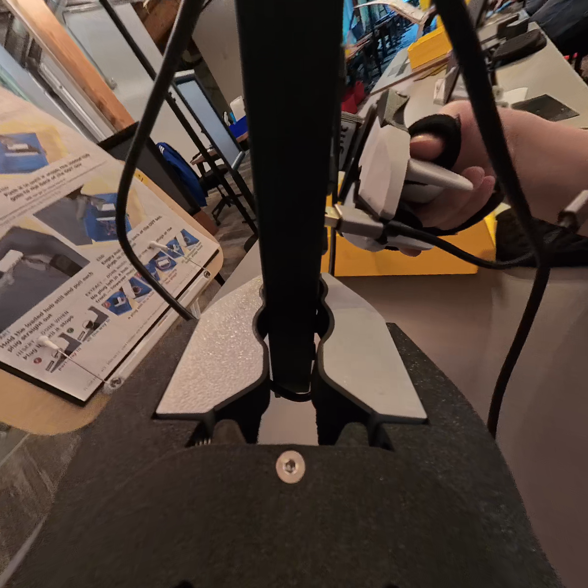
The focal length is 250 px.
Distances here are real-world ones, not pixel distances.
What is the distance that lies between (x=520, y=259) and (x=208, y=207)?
445.7 cm

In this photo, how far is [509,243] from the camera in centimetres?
34.0

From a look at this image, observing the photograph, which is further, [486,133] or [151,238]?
[151,238]

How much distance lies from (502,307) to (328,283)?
0.307 meters

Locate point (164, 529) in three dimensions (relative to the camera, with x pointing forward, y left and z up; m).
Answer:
(0.041, 0.022, -0.039)

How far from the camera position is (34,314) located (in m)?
0.283

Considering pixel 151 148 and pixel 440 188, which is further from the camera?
pixel 151 148

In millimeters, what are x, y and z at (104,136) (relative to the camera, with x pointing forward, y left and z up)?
(3624, 2787, 2310)

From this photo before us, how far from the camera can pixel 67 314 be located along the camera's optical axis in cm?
30.1

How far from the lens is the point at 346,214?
0.361ft

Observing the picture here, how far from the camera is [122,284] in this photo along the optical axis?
34.3 centimetres

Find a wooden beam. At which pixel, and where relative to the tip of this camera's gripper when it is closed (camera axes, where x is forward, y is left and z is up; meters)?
[79,69], offset (1.932, 1.804, 1.877)

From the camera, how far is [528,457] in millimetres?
211

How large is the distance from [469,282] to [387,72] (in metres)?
2.237

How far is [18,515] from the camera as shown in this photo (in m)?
1.382

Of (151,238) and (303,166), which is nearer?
(303,166)

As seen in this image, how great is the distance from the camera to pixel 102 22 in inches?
148.02

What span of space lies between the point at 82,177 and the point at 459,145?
1.459 feet
